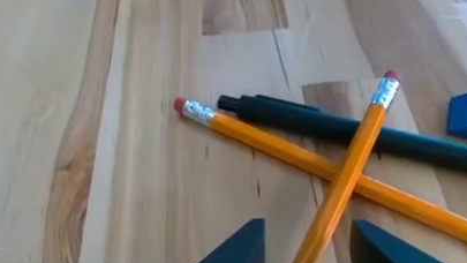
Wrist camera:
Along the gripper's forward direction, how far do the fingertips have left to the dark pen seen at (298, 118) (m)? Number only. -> 0.054
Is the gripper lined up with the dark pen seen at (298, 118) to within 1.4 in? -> Yes.
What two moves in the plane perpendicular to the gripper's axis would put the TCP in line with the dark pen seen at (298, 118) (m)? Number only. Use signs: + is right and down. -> -0.003, -0.022
